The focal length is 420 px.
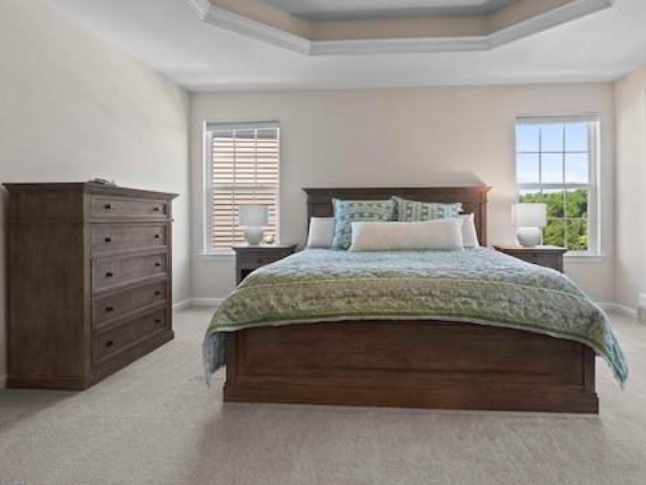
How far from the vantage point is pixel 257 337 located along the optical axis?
7.56 feet

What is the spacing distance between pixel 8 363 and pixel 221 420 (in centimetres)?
147

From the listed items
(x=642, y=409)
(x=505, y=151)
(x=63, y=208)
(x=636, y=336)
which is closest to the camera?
(x=642, y=409)

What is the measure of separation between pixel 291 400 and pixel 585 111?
428 cm

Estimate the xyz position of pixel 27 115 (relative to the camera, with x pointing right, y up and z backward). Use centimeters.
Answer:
(-187, 81, -282)

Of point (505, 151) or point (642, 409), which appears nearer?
point (642, 409)

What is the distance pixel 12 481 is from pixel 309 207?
11.1ft

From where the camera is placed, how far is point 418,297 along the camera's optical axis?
2115 mm

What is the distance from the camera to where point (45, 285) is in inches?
103

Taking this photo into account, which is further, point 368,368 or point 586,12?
point 586,12

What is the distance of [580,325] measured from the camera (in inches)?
77.9

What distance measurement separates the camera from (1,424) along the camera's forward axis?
2180mm

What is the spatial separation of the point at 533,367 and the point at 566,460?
1.66ft

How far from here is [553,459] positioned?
1.68 meters

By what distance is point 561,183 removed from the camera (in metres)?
4.48

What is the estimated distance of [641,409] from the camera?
2070mm

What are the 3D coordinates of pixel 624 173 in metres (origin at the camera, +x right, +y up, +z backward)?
(3.14, 0.71, -4.13)

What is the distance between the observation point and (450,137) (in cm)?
453

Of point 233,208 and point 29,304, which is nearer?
point 29,304

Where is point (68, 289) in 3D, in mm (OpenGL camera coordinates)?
(-1469, -272, -2586)

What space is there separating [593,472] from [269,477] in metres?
1.25

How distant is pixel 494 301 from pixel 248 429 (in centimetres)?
133

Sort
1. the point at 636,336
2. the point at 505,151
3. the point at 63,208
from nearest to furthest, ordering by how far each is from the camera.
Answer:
the point at 63,208
the point at 636,336
the point at 505,151
